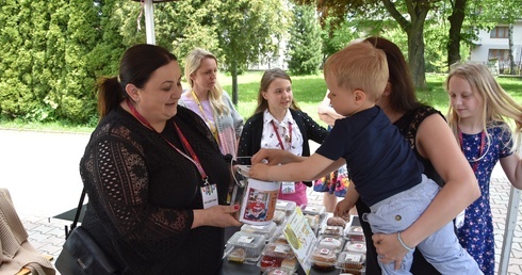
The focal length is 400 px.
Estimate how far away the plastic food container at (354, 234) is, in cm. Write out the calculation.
Opposite edges: (347, 233), (363, 233)
Physical size ≈ 8.7 cm
Size in the image = 363 - 347 = 16 px
Distance = focal length * physical size / size in the image = 400 * 8.7 / 16 = 217.5 cm
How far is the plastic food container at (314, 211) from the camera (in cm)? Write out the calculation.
Opposite edges: (304, 208), (325, 214)
Physical size ≈ 13.1 cm
Size in the image = sqrt((325 - 304)^2 + (214 - 208)^2) = 22 px
Distance = focal length * physical size / size in the image = 400 * 13.1 / 22 = 238.2 cm
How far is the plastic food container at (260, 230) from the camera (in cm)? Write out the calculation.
Opposite edges: (240, 230), (276, 227)
Physical size ≈ 20.2 cm
Size in the image = sqrt((276 - 240)^2 + (230 - 227)^2) = 36 px
Distance = focal length * physical size / size in the image = 400 * 20.2 / 36 = 224.4 cm
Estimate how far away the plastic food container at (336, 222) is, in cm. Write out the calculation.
Opposite edges: (326, 220), (346, 223)
Physical size ≈ 11.3 cm
Size in the image = sqrt((346 - 326)^2 + (223 - 220)^2) = 20 px
Distance = focal length * physical size / size in the image = 400 * 11.3 / 20 = 226.0 cm
